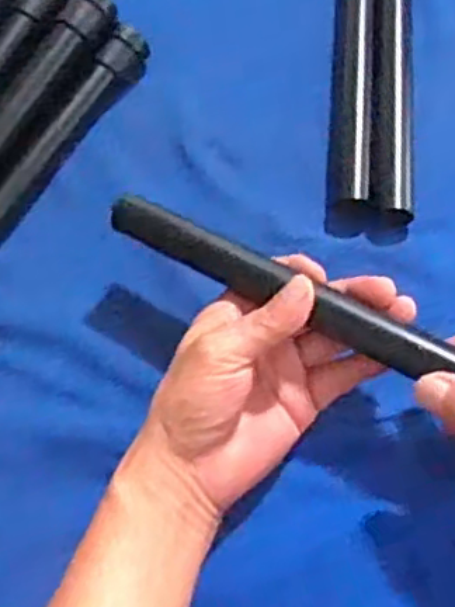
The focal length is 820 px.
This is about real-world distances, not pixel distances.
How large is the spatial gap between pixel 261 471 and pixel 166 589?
7.8 centimetres

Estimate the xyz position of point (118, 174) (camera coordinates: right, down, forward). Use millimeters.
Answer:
(-72, -86, 540)

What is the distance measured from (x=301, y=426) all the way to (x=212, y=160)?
0.190m

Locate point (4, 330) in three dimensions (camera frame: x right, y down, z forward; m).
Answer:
(-0.134, 0.015, 0.505)

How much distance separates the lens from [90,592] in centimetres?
39.2

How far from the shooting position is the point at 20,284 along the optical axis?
0.518 metres

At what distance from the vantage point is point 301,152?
528mm

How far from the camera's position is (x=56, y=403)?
19.44 inches

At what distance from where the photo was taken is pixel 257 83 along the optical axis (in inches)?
21.48

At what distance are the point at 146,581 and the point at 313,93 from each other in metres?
0.319

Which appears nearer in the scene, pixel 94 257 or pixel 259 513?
pixel 259 513

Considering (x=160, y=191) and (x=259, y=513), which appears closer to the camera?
(x=259, y=513)

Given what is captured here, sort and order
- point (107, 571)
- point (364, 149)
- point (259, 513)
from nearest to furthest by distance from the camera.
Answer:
point (107, 571)
point (259, 513)
point (364, 149)

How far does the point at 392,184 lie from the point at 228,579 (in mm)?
243

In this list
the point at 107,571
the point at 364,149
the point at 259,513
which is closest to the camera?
the point at 107,571

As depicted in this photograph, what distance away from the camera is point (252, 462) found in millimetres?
443

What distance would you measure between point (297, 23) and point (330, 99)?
0.069 m

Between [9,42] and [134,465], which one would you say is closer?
[134,465]

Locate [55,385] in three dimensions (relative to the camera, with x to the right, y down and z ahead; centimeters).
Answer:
(-10.1, 4.7, 49.5)

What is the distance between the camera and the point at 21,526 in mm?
487

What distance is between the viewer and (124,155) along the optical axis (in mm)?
544

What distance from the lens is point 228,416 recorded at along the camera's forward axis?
1.375ft

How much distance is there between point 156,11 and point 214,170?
0.425 ft
